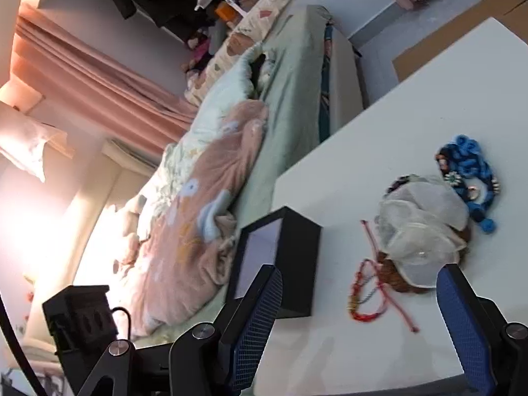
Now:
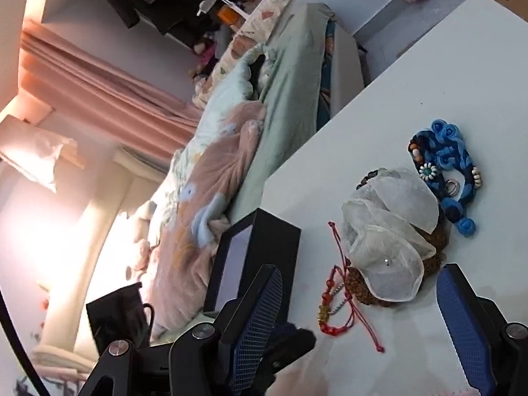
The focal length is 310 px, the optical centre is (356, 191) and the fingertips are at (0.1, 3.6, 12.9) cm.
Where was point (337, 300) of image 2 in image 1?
[366, 290]
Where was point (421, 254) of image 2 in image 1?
[455, 247]
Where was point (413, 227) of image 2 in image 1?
[446, 225]
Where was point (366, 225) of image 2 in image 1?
[407, 222]
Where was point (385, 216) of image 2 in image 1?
[424, 215]
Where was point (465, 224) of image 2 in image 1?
[487, 223]
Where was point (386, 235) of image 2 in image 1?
[427, 231]
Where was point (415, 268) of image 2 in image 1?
[449, 259]
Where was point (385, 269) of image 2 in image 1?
[419, 261]
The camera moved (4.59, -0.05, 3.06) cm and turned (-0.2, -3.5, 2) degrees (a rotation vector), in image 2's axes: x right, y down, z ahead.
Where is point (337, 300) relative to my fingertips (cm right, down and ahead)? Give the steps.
In image 1: (366, 290)
Lens distortion: small
Corrected for the turn = (366, 290) rotated by (0.2, 3.5, -2) degrees = (388, 288)
Shift in x = 388 - 337 = 51 px
Pixels from centre = 388 - 356 = 32 px
Depth = (focal length * move right - pixels from centre * move ahead) / shift = (310 * 4.59 - 32 * 3.06) / 51 = (1422.9 - 97.92) / 51 = 1324.98 / 51 = 26.0 cm
Right of the camera: about -1.7 cm
Down from the camera: about 9.5 cm
From the fingertips = (right, down, depth) - fingertips = (-1.7, 9.5, 26.0) - (0.1, 3.6, 12.9) = (-1.8, 5.9, 13.1) cm
Would closing now pinch that exact spot? no
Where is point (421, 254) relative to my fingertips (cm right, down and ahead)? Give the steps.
In image 1: (455, 247)
Lens distortion: small
Corrected for the turn = (455, 247) rotated by (0.2, 3.5, -2) degrees = (478, 243)
Shift in x = 478 - 421 = 57 px
Pixels from centre = 478 - 356 = 122 px
Depth = (focal length * move right - pixels from centre * move ahead) / shift = (310 * 4.59 - 122 * 3.06) / 57 = (1422.9 - 373.32) / 57 = 1049.58 / 57 = 18.4 cm
Right of the camera = (x - centre x) * depth / focal length = (421 - 356) * 18.4 / 310 = 3.9 cm
Down from the camera = (y - centre y) * depth / focal length = (254 - 191) * 18.4 / 310 = 3.7 cm
From the fingertips = (right, down, depth) - fingertips = (3.9, 3.7, 18.4) - (0.1, 3.6, 12.9) = (3.8, 0.1, 5.5) cm
Would closing now pinch that exact spot? no
